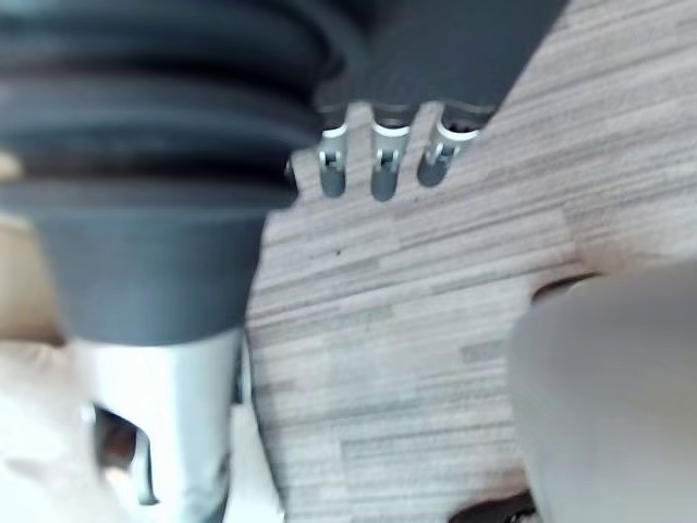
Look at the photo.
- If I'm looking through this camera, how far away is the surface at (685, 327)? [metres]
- 0.171 metres
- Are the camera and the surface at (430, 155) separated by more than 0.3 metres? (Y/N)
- N
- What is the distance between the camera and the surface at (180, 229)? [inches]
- 2.4 inches
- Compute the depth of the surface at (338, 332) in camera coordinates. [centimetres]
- 53.5 centimetres
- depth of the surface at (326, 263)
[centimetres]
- 55.7 centimetres
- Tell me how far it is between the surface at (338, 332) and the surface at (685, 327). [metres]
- 0.415 metres
